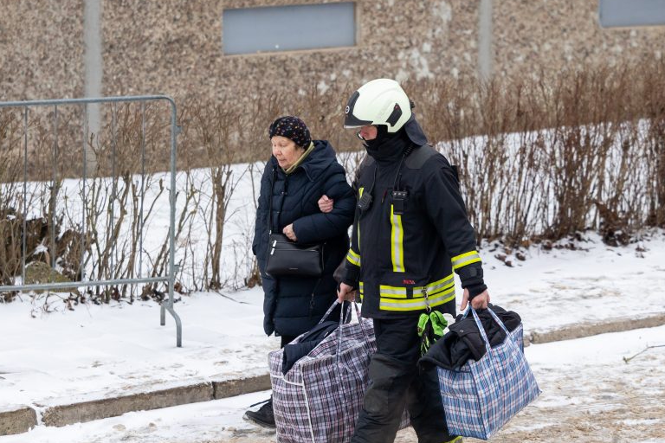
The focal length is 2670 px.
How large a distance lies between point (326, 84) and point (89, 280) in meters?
9.73

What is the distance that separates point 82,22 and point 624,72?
5.27m

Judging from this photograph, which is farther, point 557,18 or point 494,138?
point 557,18

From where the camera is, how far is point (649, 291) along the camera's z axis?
1890 cm

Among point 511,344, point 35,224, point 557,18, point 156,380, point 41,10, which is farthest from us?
point 557,18

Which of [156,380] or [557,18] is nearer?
[156,380]

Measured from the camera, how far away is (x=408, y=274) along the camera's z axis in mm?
11470

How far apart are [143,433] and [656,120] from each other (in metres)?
8.94

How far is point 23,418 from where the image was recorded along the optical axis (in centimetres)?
1350

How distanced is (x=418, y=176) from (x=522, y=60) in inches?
678

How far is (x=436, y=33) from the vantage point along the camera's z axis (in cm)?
2751

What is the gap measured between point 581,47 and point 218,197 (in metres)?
11.1

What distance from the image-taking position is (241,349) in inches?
632

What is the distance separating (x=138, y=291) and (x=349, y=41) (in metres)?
8.66

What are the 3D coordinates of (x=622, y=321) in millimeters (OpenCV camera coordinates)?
(1873, 647, 17275)

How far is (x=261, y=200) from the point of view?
1355cm

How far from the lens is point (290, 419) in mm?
11957

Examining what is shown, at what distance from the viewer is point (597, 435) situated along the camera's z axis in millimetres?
13090

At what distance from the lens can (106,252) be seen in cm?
1798

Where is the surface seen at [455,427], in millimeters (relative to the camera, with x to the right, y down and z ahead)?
(516, 870, 11250)

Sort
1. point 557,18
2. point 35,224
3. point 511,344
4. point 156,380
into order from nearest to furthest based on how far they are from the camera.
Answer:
1. point 511,344
2. point 156,380
3. point 35,224
4. point 557,18

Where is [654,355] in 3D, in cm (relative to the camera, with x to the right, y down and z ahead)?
(196, 82, 1627)

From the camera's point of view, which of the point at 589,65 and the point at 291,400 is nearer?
the point at 291,400
